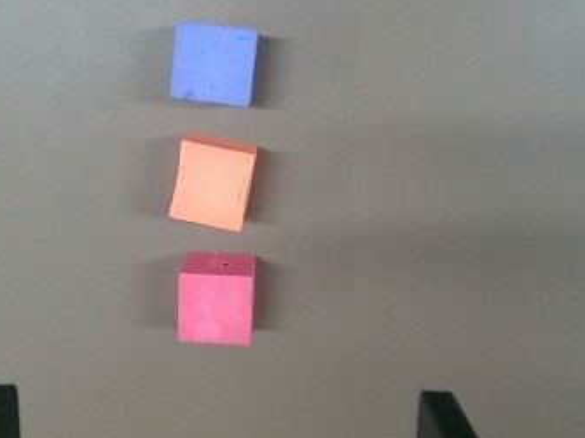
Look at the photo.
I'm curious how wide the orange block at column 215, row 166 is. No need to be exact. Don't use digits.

Two inches

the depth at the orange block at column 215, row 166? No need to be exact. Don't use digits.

Twenty-one inches

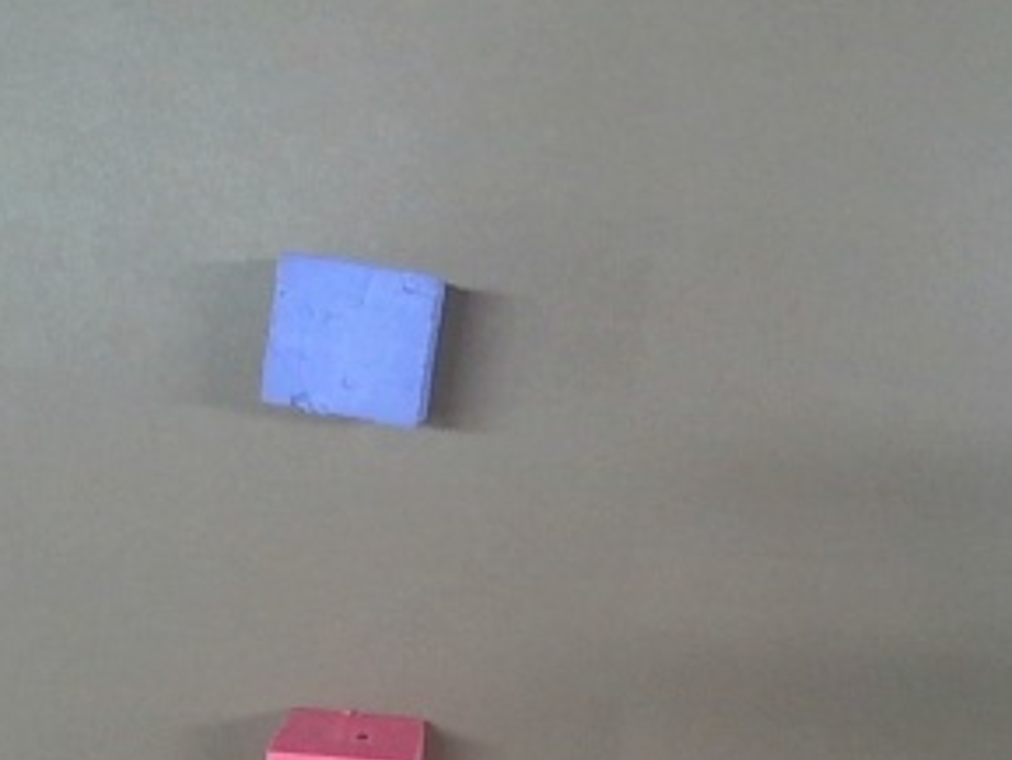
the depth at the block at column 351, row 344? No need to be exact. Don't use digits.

Twenty-one inches

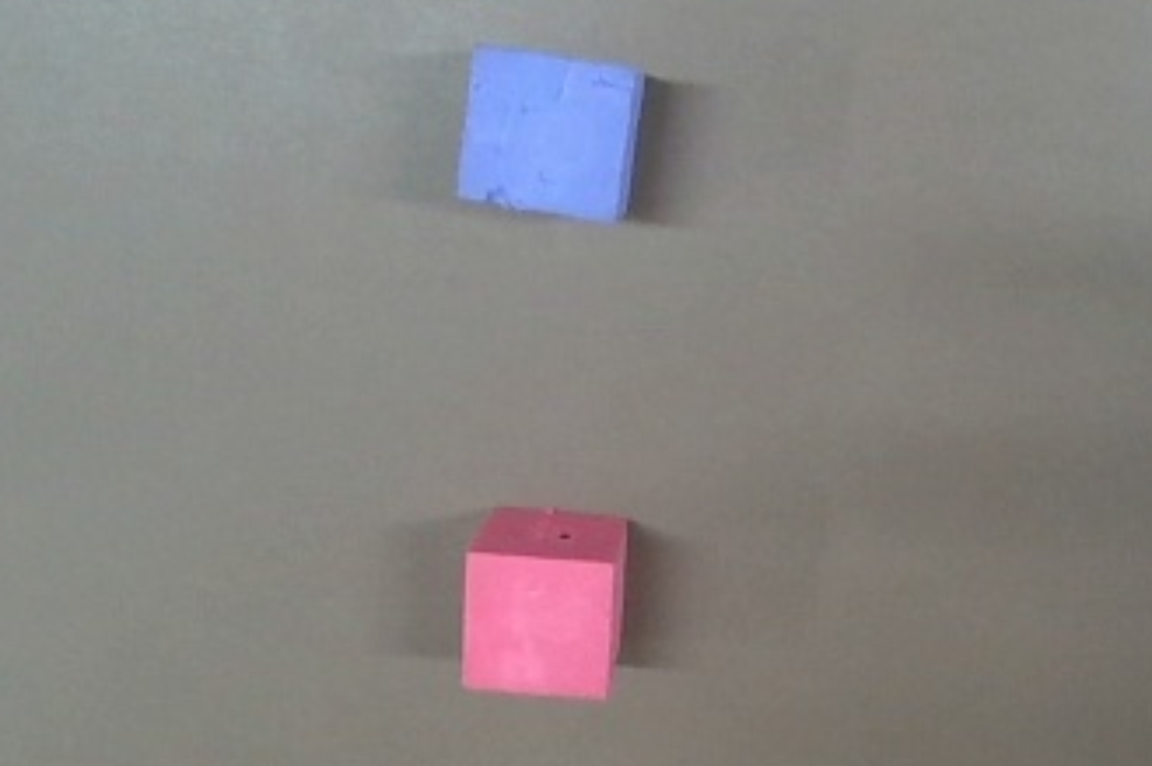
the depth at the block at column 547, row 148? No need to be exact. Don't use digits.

Twenty inches

